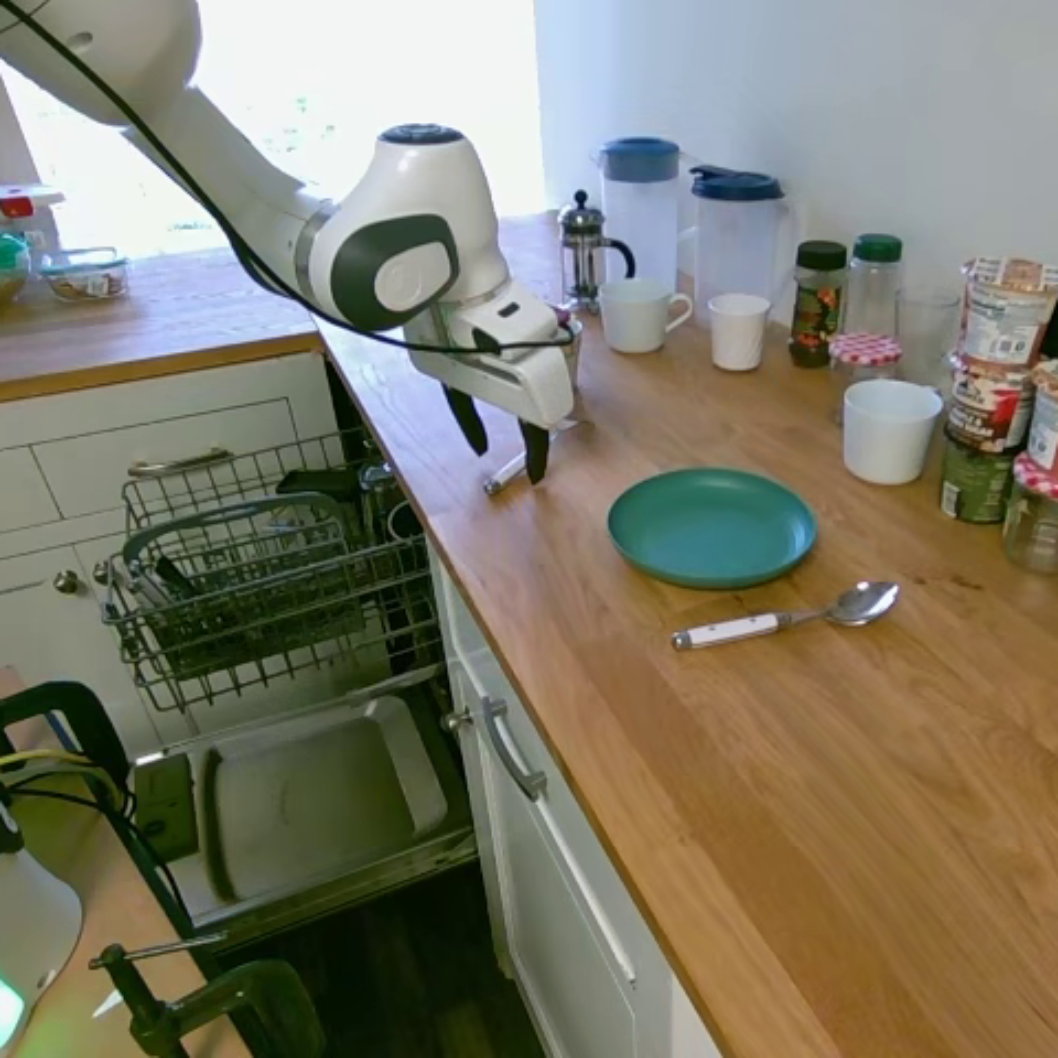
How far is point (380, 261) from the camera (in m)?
0.63
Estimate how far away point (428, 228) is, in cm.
65.8
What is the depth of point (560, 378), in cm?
77.3
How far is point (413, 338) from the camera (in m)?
0.85
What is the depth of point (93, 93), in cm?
47.7
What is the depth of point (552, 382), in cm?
76.7
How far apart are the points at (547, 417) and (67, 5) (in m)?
0.43
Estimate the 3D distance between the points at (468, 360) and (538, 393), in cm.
9.9
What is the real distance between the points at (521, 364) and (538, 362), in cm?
1.7
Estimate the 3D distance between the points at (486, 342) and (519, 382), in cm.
5.2
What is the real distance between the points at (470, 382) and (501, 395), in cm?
4.3
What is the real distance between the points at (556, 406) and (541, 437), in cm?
7.2
